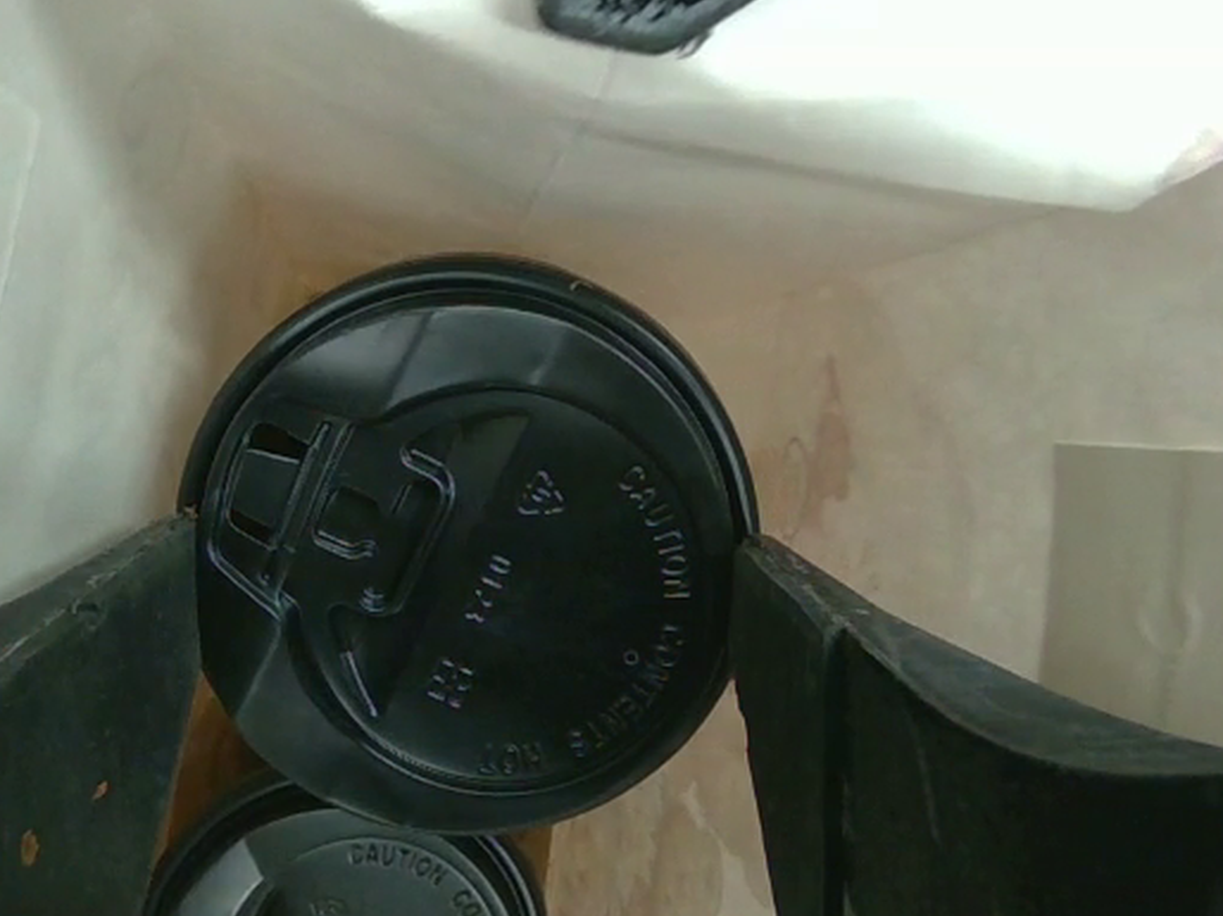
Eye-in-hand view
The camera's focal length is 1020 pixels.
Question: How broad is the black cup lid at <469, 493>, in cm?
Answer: About 7.7 cm across.

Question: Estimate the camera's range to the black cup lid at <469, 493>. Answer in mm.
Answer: 141 mm, roughly.

